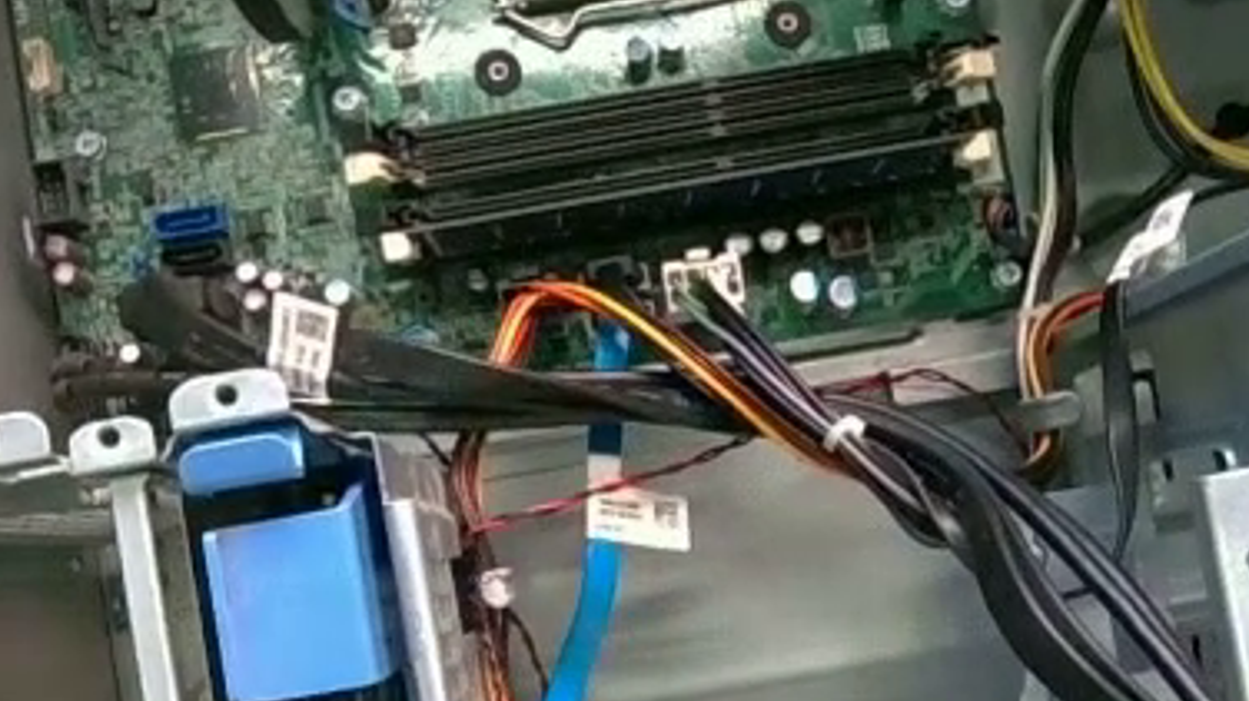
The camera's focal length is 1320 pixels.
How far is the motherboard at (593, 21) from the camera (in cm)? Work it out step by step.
Physical size ≈ 24.4 cm
Endpoints: (18, 35), (981, 13)
Size in pixels = √((981 - 18)² + (35 - 13)²) = 963 px
Distance = focal length × physical size / size in pixels = 1320 × 24.4 / 963 = 33.4 cm
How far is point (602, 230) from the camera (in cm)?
32.6
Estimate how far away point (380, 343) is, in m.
0.262
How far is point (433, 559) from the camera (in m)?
0.211
